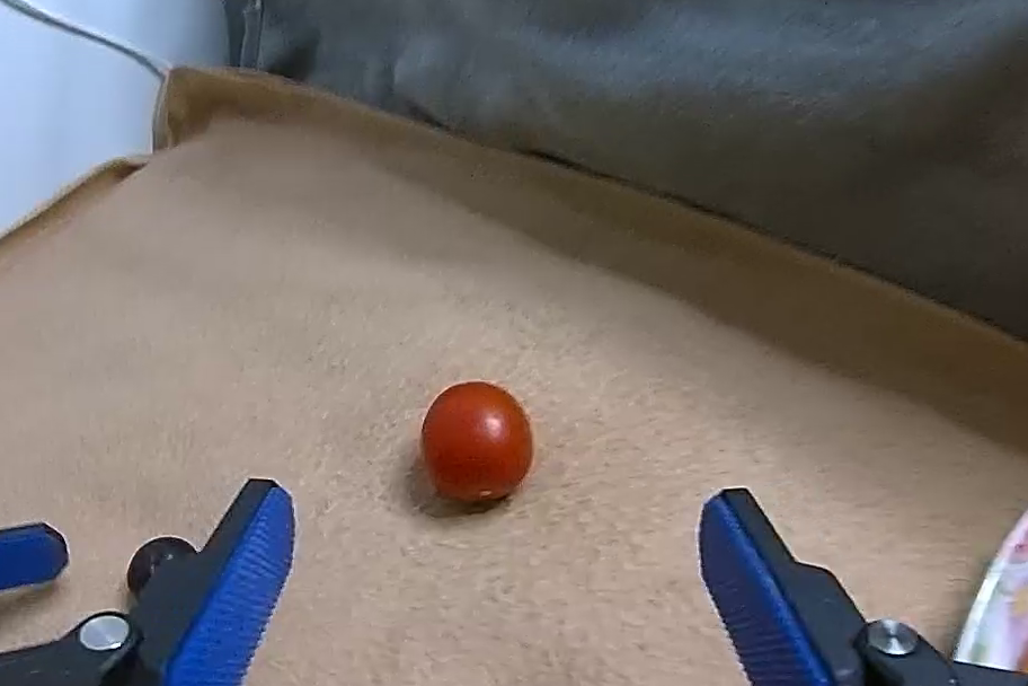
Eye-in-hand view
Is the tomato's width bigger than 2 cm? yes
